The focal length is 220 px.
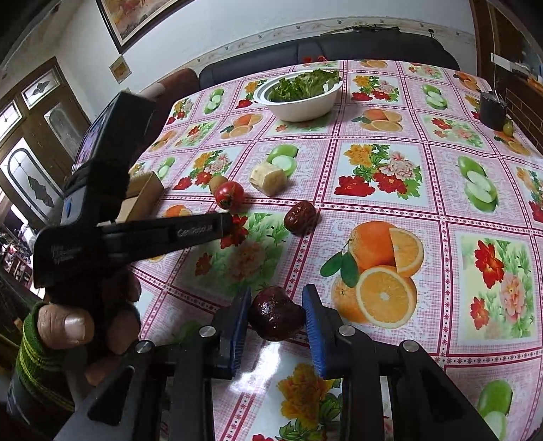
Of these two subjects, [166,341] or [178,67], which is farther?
[178,67]

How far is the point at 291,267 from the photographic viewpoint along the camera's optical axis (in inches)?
6.80

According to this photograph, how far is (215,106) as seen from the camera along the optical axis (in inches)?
18.36

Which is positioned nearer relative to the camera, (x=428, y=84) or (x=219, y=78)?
(x=428, y=84)

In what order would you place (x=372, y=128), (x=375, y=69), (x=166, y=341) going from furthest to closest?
(x=375, y=69) → (x=372, y=128) → (x=166, y=341)

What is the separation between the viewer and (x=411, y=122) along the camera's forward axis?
0.256 meters

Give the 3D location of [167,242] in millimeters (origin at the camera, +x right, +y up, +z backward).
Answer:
(-54, -11, -104)

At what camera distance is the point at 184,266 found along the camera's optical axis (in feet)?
0.680

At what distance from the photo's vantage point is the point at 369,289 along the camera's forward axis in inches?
5.52

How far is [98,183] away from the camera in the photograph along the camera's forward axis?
0.082 meters

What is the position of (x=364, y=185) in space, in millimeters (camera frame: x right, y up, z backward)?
(94, 36, -206)

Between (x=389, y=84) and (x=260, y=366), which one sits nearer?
(x=260, y=366)

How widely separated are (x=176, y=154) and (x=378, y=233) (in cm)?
39.3

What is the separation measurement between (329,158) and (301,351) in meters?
0.208

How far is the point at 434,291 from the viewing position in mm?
119

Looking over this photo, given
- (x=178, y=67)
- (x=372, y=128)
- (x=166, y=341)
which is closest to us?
(x=166, y=341)

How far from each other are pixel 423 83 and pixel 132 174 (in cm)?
67.1

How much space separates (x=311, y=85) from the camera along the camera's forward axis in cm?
28.5

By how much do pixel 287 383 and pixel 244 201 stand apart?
0.613 ft

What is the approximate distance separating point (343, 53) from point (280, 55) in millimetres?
405

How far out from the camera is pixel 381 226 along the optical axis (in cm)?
16.9

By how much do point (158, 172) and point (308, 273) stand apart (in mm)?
356

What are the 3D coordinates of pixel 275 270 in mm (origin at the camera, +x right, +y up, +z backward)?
(3, -41, -175)
